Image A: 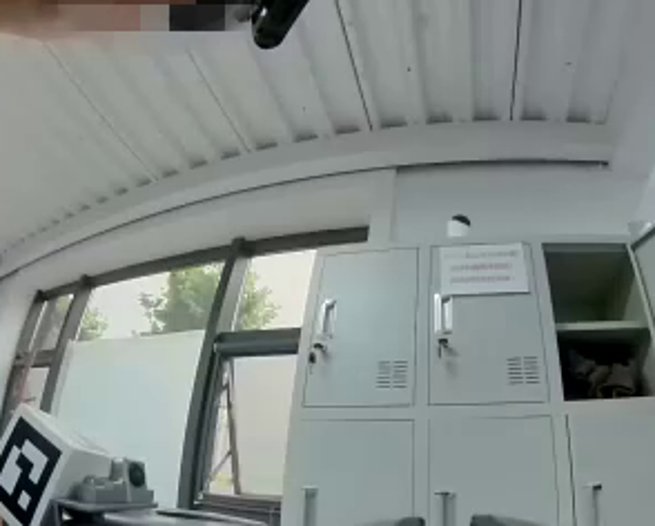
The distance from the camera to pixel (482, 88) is 1.53 metres.
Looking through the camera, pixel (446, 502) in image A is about 0.50 metres away.
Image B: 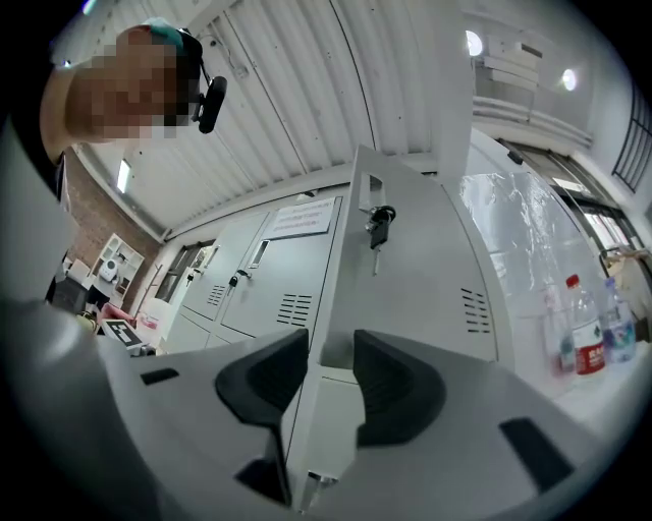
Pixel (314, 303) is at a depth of 0.28 metres.
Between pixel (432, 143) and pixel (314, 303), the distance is 1.57 metres.
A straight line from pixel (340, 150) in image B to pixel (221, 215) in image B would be 1.91 metres long.
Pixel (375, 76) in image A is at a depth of 1.64 metres.
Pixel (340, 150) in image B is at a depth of 1.27 metres.
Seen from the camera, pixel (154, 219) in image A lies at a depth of 2.41 metres.
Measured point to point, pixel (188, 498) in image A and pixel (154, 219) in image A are 1.75 metres apart.
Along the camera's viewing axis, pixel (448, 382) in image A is 0.65 metres out.
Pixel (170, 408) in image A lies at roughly 1.89 metres from the camera.
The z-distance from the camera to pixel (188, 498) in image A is 1.42 metres.
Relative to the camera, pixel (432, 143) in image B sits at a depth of 0.99 metres.
